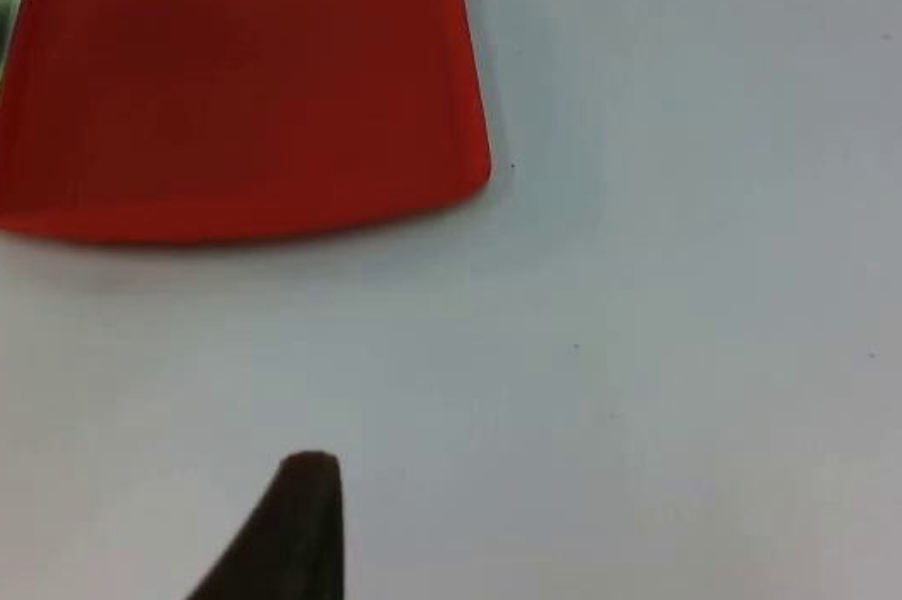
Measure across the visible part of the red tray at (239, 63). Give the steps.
Real size ≈ 25.6 cm
Edge pixels: (12, 39), (462, 0)
Size in the image = √((462 - 12)² + (39 - 0)²) = 452 px
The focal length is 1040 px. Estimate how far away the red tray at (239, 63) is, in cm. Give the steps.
Distance from the camera = focal length × real size / size in the image = 1040 × 25.6 / 452 = 58.9 cm
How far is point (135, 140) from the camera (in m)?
0.545
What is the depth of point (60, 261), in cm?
49.8
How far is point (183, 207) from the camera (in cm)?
51.1
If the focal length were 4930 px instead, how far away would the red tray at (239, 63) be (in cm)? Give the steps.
Distance from the camera = focal length × real size / size in the image = 4930 × 25.6 / 452 = 279.2 cm
